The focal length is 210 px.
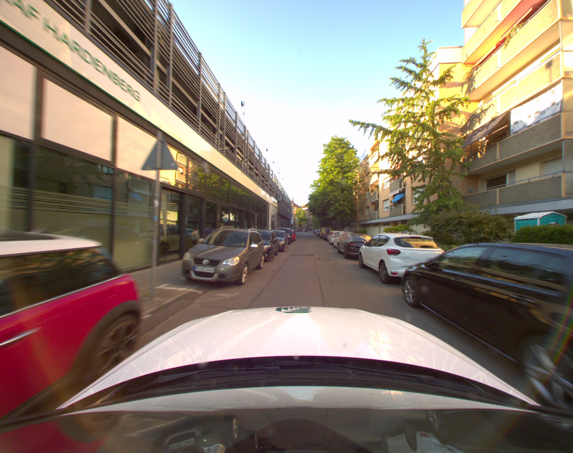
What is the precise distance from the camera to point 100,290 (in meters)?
2.08

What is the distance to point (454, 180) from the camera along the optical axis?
15.9m

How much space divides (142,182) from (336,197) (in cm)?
2549

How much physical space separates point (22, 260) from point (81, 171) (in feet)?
72.0

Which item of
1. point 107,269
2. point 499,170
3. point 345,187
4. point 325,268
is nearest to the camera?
point 107,269

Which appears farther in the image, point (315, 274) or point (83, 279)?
point (315, 274)

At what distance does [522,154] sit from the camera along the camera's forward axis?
11.6 m

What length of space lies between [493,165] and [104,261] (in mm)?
19127

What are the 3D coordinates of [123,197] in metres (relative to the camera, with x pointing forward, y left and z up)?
(23.63, 18.47, 3.05)

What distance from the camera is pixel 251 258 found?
6458 millimetres

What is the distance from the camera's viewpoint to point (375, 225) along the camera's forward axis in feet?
104

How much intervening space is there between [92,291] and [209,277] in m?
3.34

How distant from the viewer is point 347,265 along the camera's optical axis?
9.55 metres

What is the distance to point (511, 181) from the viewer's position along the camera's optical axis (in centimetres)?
1362

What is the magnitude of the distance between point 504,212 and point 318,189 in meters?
29.3

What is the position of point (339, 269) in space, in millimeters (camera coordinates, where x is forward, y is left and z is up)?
(8478, -1955, -1744)

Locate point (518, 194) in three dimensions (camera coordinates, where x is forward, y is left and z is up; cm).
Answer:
(1149, -1225, 163)

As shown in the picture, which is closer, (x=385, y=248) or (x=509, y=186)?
(x=385, y=248)

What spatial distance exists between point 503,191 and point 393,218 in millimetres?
10538

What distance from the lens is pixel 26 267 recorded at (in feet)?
5.33

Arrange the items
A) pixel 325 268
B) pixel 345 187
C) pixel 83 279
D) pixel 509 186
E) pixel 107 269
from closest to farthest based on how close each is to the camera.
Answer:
pixel 83 279 → pixel 107 269 → pixel 325 268 → pixel 509 186 → pixel 345 187

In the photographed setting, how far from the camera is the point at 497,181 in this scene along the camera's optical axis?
16272mm
